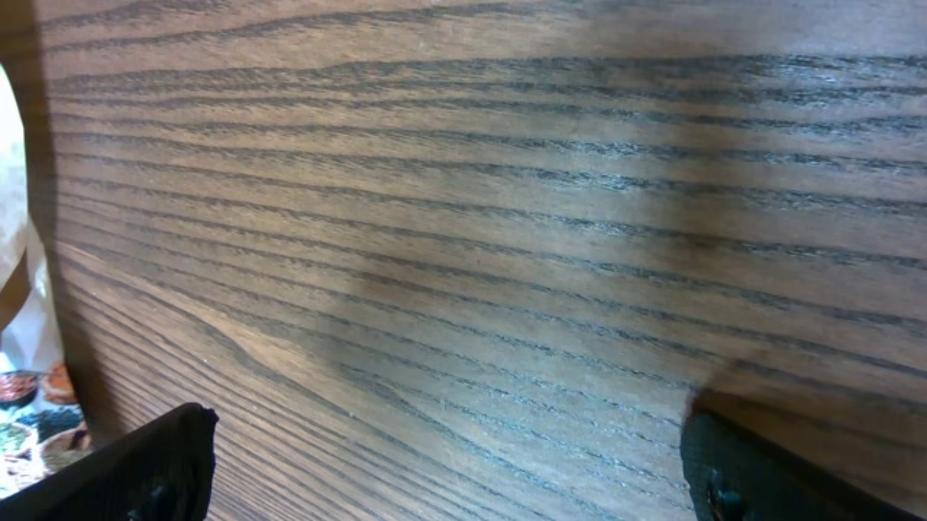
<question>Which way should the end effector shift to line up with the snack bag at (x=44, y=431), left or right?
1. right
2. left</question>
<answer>2</answer>
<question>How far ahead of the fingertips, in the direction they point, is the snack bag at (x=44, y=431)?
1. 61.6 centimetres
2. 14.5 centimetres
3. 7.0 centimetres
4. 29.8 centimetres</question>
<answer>3</answer>
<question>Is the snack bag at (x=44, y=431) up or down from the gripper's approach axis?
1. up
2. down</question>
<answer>2</answer>
